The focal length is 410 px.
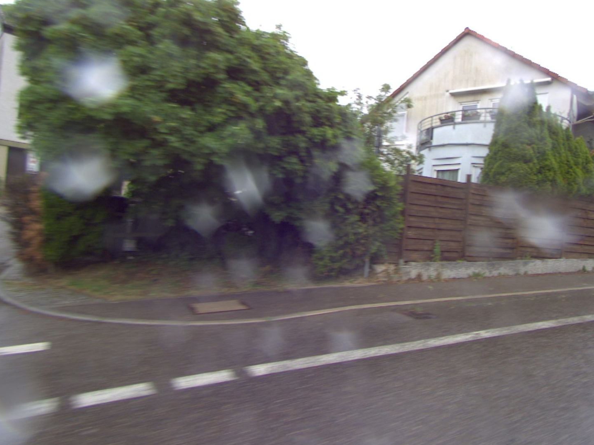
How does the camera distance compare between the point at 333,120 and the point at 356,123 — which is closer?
the point at 333,120

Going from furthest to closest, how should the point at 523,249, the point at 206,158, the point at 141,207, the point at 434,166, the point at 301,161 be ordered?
the point at 434,166, the point at 523,249, the point at 301,161, the point at 141,207, the point at 206,158

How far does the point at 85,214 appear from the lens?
22.8ft

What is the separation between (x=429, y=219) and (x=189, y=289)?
5.28 metres

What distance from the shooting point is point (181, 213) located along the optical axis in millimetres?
6622

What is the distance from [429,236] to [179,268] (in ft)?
17.4

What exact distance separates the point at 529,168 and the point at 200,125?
831 centimetres

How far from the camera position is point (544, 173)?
9.93m

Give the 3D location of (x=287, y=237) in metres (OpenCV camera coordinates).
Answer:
(-0.19, 0.31, 8.71)

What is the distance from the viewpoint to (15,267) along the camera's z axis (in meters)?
7.85

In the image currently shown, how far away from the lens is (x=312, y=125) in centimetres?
728

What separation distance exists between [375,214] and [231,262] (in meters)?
3.03

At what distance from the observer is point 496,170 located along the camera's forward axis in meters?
10.4

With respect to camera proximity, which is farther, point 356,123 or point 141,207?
point 356,123

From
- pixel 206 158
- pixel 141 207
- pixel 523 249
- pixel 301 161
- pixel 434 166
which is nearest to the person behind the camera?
pixel 206 158

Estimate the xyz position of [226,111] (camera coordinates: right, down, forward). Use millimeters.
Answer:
(-1019, -1549, 5917)

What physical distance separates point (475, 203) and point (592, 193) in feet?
15.8

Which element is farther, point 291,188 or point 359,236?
point 359,236

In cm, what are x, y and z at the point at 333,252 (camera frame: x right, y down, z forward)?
(68, 55, 760)

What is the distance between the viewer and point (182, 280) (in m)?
7.26

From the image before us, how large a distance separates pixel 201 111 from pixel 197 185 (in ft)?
4.20

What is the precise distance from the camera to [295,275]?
8.01 m

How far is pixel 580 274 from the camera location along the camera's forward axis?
10.2 metres
